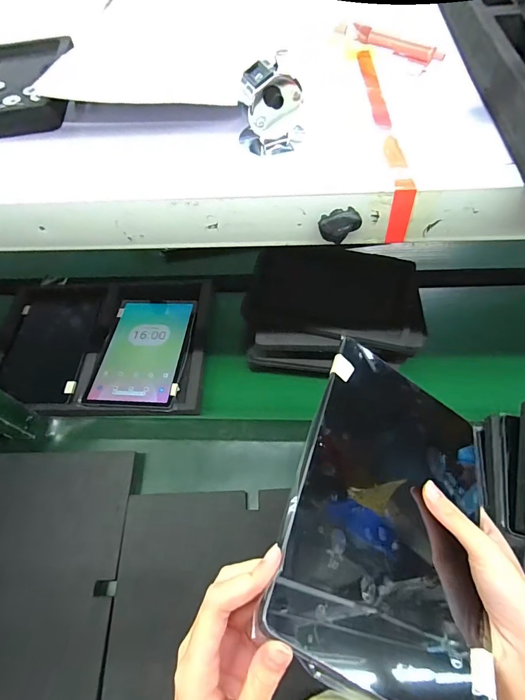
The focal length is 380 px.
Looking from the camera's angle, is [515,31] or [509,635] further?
[515,31]

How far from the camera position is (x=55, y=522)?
0.589 meters

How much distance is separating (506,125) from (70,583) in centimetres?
73.5

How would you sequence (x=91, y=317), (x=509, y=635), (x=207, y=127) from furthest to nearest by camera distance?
(x=91, y=317) → (x=207, y=127) → (x=509, y=635)

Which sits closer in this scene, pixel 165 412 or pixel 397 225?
pixel 397 225

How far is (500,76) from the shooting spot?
29.2cm

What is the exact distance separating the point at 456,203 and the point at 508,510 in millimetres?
447

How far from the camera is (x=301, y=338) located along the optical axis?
1.943 ft

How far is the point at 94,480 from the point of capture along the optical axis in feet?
2.005

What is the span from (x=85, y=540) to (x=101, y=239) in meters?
0.481

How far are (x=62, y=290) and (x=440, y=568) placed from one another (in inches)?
35.46

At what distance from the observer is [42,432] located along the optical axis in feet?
2.250

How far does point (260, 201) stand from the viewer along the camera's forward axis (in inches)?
10.82

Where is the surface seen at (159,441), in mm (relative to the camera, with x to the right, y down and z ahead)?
(-180, 160, 658)

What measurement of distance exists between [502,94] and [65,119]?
376 millimetres

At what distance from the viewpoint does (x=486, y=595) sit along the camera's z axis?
0.870ft

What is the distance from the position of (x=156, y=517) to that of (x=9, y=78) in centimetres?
57.8

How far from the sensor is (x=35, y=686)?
504 mm

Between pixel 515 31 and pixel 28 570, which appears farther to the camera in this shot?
pixel 28 570

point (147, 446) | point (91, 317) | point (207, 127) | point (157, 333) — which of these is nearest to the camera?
point (207, 127)

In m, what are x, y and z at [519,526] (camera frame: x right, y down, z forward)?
(0.334, 0.229, 0.489)

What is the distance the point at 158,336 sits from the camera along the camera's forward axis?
0.751 meters

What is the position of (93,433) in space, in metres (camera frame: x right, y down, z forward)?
(-0.293, 0.144, 0.652)
